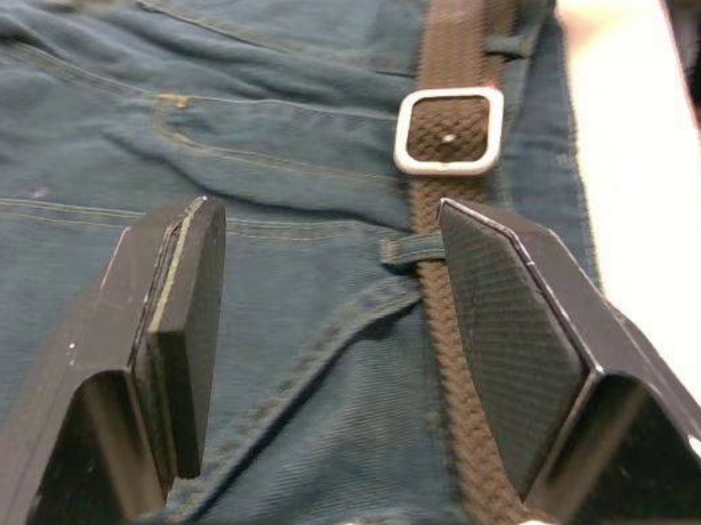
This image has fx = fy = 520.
<question>I'm wondering whether the buckle at (455, 168) is less wide than 0.02 meters.</question>
<answer>no</answer>
